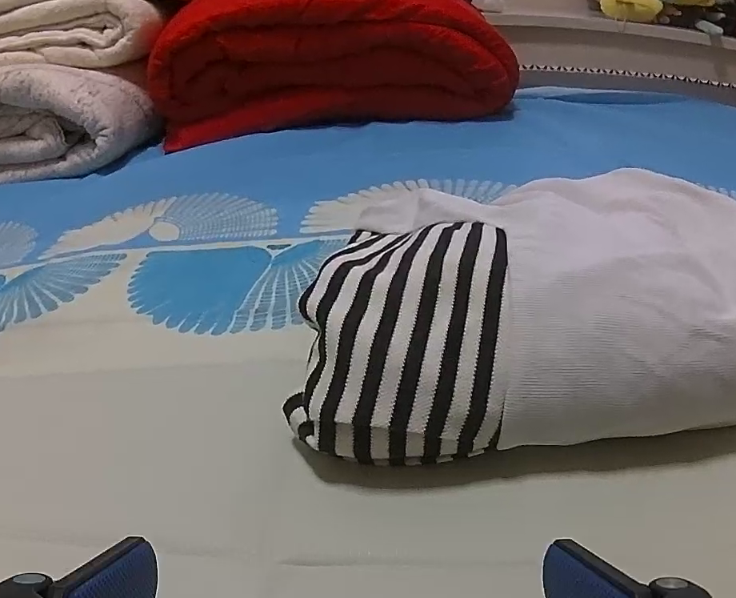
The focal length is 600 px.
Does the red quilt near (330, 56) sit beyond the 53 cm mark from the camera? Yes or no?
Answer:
Yes.
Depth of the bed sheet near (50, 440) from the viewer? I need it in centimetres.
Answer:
About 33.4 cm.
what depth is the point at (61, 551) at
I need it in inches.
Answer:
Somewhere near 10.1 in.
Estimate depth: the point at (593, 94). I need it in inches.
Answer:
41.1 in.
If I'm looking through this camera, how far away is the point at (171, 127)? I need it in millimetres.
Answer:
947 mm, roughly.
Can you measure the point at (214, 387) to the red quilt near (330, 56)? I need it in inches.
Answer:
They're about 26.1 in apart.
